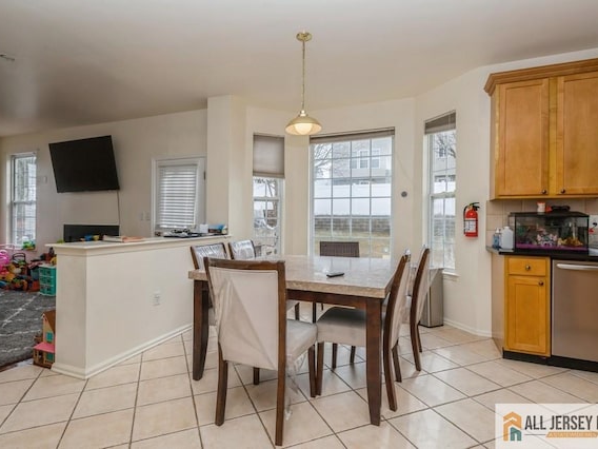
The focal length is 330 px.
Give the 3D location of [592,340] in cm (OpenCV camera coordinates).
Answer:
(217, 86, 252)

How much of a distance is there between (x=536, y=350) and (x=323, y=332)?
1.84 meters

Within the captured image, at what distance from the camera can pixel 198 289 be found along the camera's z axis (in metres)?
2.30

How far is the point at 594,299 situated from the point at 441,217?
1.61 meters

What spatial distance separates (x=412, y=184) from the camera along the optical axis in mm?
4146

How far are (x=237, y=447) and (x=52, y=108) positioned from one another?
5112 mm

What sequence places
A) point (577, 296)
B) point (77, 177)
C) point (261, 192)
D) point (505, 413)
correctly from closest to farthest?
point (505, 413)
point (577, 296)
point (261, 192)
point (77, 177)

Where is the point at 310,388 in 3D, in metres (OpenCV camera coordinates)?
(0.07, 1.11, 2.26)

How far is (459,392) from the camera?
2.22 m

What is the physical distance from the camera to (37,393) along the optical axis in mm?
2154

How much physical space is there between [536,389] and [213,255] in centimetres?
248

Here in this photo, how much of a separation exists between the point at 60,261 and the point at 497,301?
3.64 m

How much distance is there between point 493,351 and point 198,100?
4.28 meters

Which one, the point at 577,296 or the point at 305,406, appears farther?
the point at 577,296

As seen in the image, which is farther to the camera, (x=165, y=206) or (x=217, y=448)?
(x=165, y=206)

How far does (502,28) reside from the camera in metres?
2.66

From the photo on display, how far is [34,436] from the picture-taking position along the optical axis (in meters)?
1.73

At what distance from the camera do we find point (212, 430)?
5.93 ft

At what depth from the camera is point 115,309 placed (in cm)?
260

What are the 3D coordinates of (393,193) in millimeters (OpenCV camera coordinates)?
(1200, -397, 4294)

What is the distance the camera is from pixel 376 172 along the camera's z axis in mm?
4412

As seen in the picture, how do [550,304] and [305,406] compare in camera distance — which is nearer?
[305,406]

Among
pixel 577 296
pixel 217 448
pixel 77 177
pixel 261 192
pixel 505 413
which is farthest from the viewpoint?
pixel 77 177
